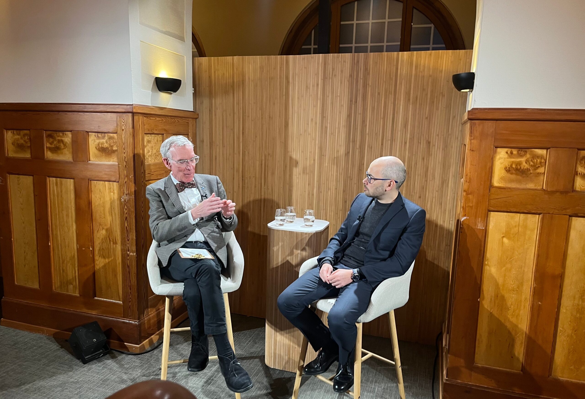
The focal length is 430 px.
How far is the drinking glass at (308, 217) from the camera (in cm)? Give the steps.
Edges: (309, 209), (309, 226)
Physical span ~ 11.5 cm
Span in pixels = 226 - 209 = 17 px
Distance from the camera = focal length * physical span / span in pixels = 430 * 11.5 / 17 = 290.9 cm
